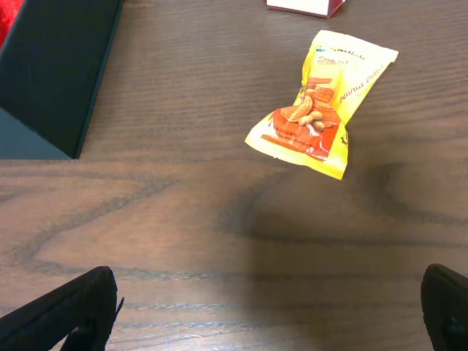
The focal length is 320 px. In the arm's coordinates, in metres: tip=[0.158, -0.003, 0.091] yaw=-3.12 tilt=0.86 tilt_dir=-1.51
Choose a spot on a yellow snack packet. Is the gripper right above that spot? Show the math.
Yellow snack packet: pixel (300, 133)
Where the gripper would land: (273, 303)
Gap right in the picture ~ 0.019 m
Gap up in the picture ~ 0.098 m
Picture right, in the arm's axes = (cos(yaw), sin(yaw)) = (cos(-3.12), sin(-3.12)) = (-1.000, -0.022)
Picture up, in the arm's axes = (-sin(yaw), cos(yaw)) = (0.022, -1.000)
Move = gap right * picture right + gap up * picture up = 0.019 * (-1.000, -0.022) + 0.098 * (0.022, -1.000) = (-0.017, -0.098) m
Goal = tip + move = (0.158, -0.003) + (-0.017, -0.098) = (0.141, -0.101) m
Distance to move = sqrt((-0.017)**2 + (-0.098)**2) = 0.099 m
Lined up (within 0.02 m)? 0.099 >= 0.02, so no
